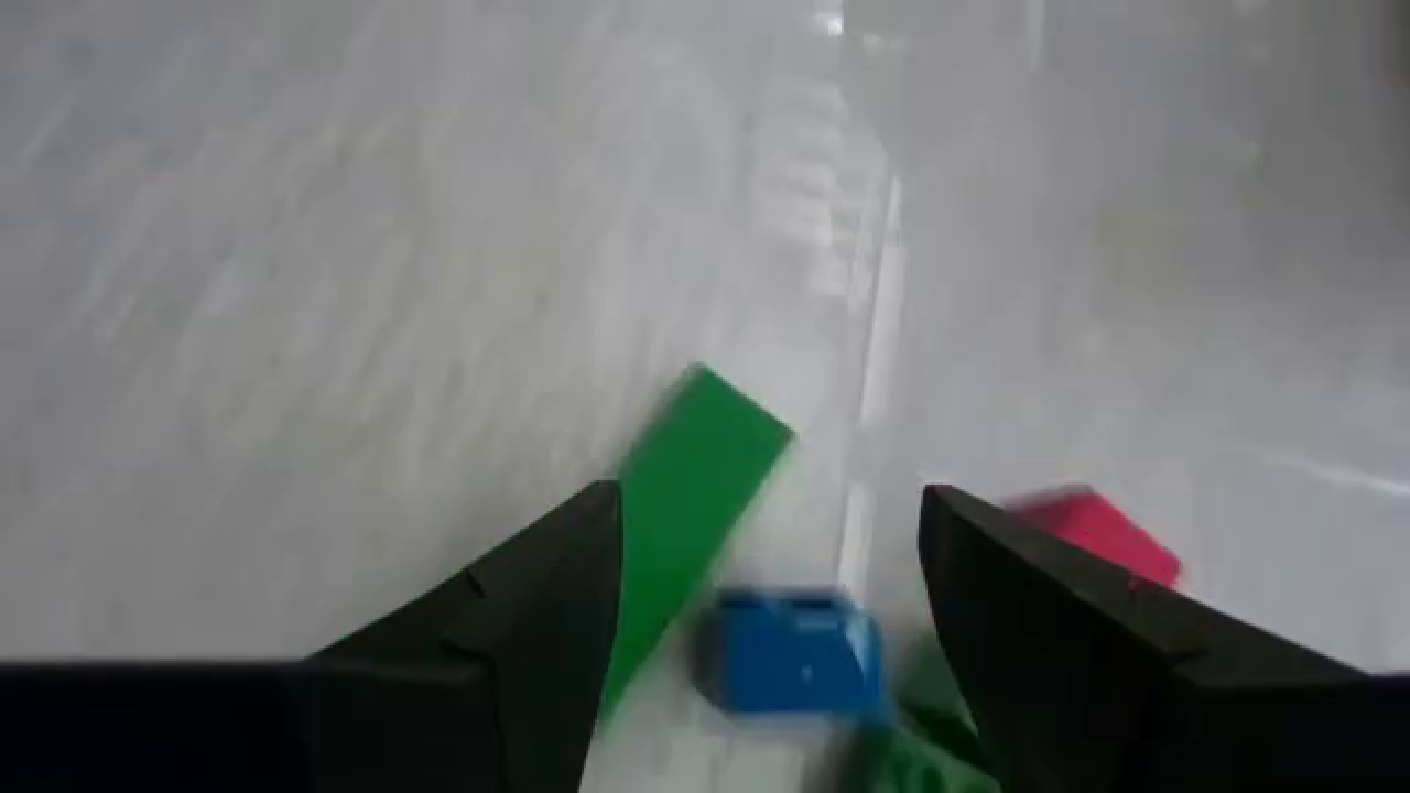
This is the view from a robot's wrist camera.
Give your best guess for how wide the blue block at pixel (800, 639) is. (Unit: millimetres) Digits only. 32
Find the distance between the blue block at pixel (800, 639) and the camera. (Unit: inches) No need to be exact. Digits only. 5
